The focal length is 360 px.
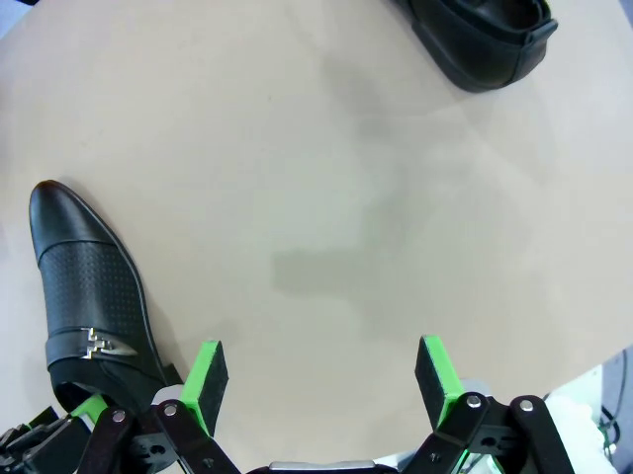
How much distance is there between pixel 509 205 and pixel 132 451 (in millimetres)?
283

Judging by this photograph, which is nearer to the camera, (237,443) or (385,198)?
(385,198)

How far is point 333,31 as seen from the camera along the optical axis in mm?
240

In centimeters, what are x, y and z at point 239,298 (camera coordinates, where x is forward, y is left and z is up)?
(28.3, 6.2, -4.4)

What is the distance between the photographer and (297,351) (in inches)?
11.31

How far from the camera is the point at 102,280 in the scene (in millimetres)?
248

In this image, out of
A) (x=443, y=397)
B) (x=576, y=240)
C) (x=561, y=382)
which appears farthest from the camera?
(x=561, y=382)

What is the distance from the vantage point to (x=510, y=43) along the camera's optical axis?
15.6 centimetres

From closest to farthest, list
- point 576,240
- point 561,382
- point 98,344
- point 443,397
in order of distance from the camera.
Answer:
point 443,397
point 98,344
point 576,240
point 561,382

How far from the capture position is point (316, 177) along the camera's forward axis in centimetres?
26.2

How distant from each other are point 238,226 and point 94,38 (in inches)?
9.34

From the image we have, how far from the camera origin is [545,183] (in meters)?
0.25

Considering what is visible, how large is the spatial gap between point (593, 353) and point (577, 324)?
0.159 ft

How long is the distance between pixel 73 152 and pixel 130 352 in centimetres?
19.1

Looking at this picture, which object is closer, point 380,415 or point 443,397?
point 443,397

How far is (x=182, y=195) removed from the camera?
0.27m

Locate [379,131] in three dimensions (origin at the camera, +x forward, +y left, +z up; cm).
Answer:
(25.2, -4.7, 8.3)

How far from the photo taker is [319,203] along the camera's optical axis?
265mm

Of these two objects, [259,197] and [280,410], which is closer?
[259,197]

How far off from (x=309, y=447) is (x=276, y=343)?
11.9cm

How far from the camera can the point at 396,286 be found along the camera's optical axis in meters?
0.27

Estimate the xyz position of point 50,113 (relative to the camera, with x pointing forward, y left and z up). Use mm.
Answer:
(267, 263, 130)

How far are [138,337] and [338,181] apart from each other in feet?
0.66
